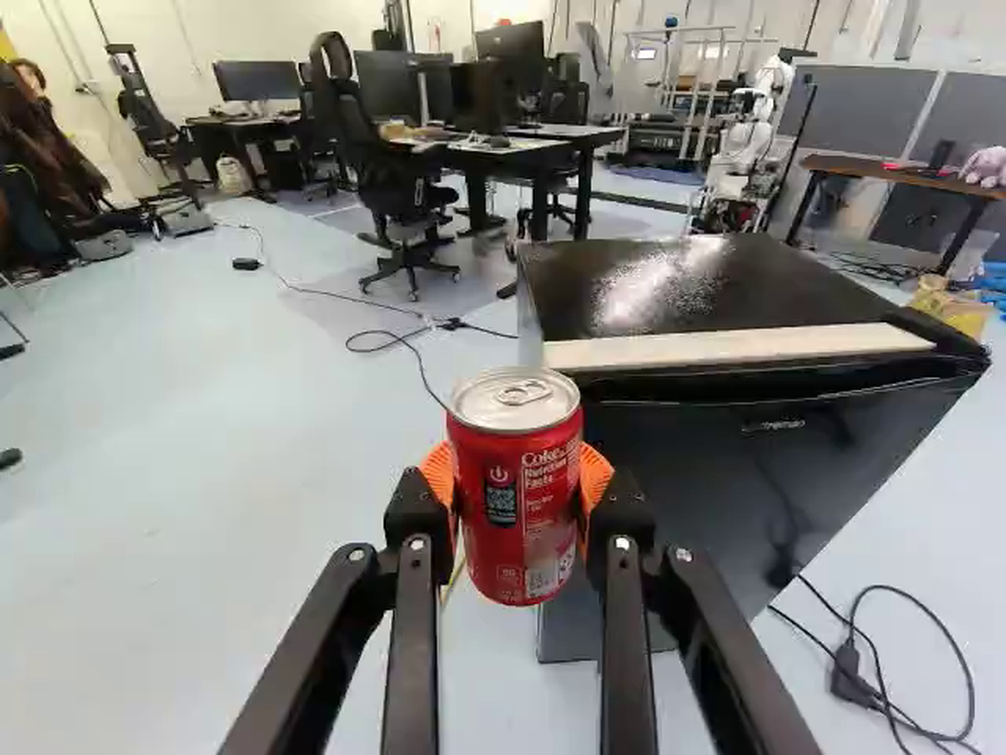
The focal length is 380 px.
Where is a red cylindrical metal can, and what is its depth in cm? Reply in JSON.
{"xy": [514, 420], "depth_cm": 14.7}
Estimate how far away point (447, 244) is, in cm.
308.4
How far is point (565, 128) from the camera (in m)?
2.36
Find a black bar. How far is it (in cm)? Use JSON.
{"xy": [411, 732], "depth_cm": 7.9}
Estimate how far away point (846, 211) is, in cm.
269.9
